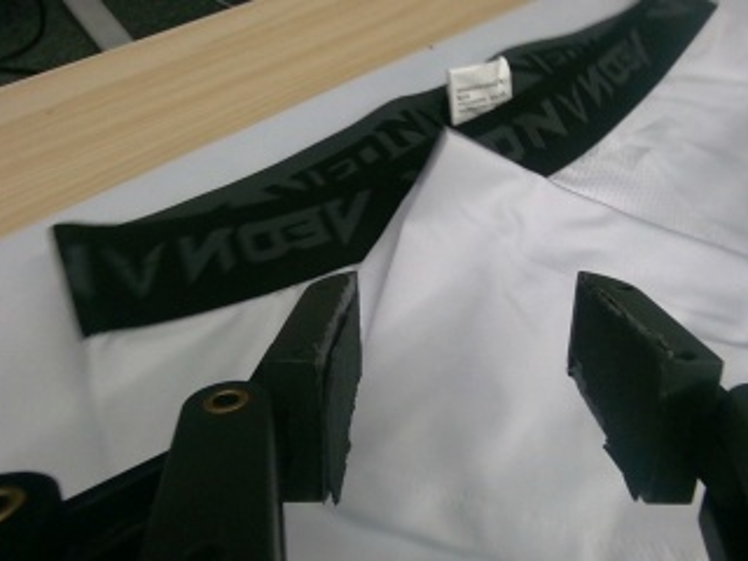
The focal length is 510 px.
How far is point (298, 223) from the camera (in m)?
0.186
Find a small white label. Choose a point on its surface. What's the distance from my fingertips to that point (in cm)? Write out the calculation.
Where the fingertips would meet: pixel (466, 314), depth ≈ 11.4 cm
Small white label: pixel (480, 85), depth ≈ 20.8 cm
Forward = object depth − fingertip depth = 20.8 − 11.4 = 9.4 cm
Right of the fingertips ≈ 1.4 cm
Down from the fingertips ≈ -8.8 cm
Distance = √(forward² + right² + down²) = √(9.4² + 1.4² + (-8.8)²) = 13.0 cm
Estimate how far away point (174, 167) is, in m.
0.197
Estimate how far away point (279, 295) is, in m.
0.173
